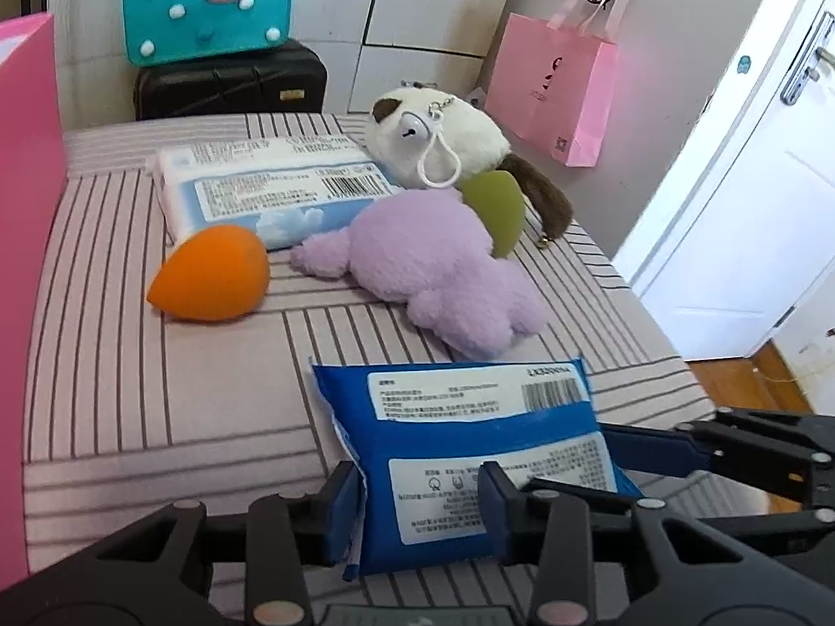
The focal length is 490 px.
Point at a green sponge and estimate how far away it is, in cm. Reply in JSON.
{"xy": [495, 205], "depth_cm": 26.2}
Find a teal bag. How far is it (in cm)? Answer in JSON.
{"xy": [207, 1], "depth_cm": 57.3}
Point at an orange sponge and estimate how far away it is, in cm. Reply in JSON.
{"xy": [214, 273], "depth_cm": 17.9}
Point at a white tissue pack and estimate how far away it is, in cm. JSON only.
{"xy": [272, 182], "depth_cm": 23.6}
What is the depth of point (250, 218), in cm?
21.5
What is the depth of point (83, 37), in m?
0.611
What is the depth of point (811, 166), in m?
0.723
